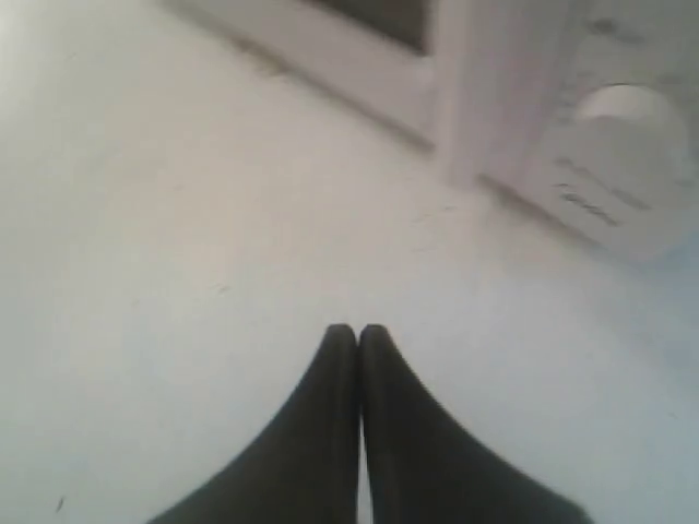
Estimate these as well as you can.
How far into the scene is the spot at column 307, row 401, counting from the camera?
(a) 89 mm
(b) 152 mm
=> a
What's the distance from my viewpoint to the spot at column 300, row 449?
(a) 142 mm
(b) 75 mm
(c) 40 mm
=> b
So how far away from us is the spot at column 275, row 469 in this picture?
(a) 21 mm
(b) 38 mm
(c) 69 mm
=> c
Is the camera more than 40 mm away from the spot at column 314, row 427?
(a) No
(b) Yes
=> b
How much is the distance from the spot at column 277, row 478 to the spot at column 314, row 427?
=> 15 mm
